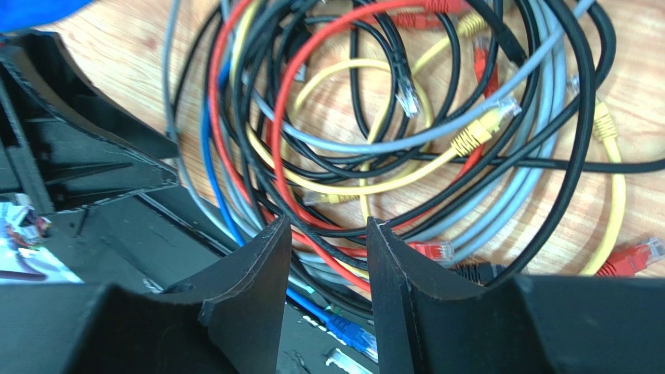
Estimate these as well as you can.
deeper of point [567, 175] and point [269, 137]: point [269, 137]
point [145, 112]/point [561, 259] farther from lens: point [145, 112]
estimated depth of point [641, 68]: 20.0 cm
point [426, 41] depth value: 24.3 cm
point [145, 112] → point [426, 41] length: 28.6 cm
